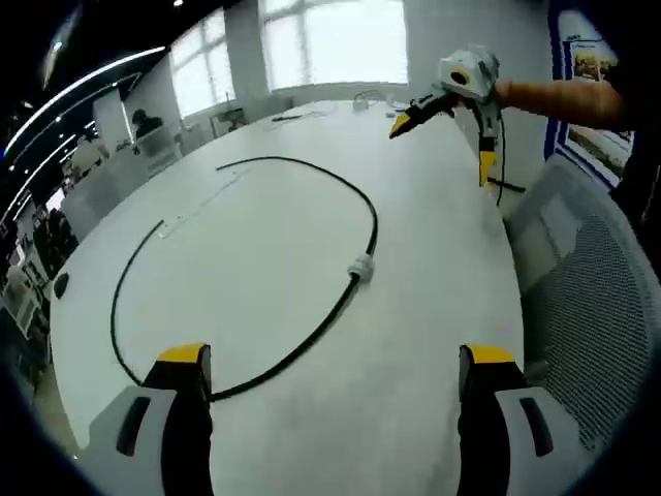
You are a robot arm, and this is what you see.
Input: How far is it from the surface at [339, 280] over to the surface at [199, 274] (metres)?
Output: 0.265m
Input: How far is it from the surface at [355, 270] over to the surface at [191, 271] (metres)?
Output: 0.319m
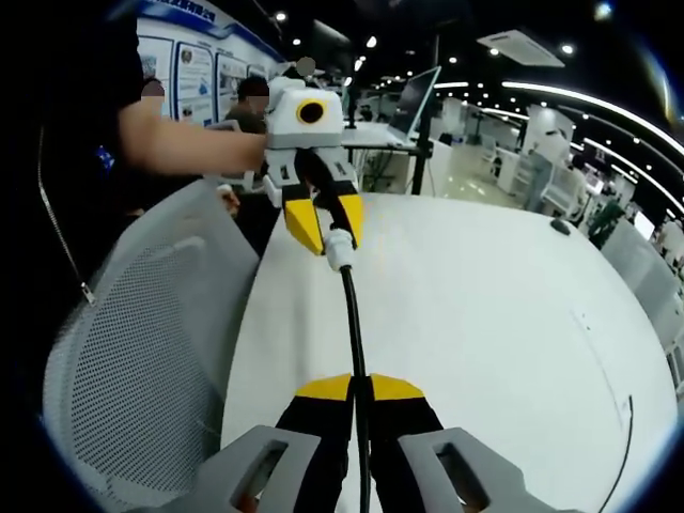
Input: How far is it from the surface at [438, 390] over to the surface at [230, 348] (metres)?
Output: 0.252m
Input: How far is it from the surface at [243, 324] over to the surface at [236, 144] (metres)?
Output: 0.243m
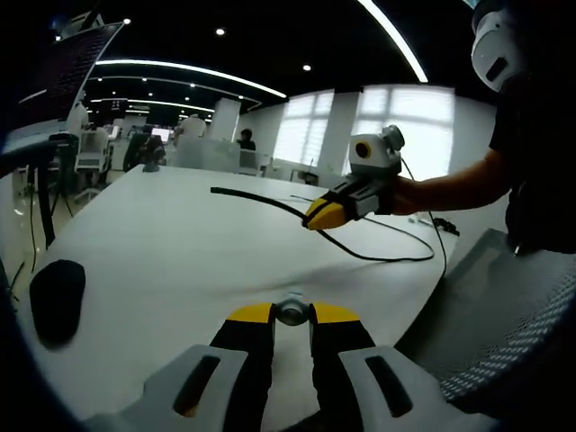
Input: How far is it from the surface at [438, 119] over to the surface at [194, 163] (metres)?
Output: 2.895m
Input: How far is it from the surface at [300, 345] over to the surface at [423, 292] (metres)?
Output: 0.255m
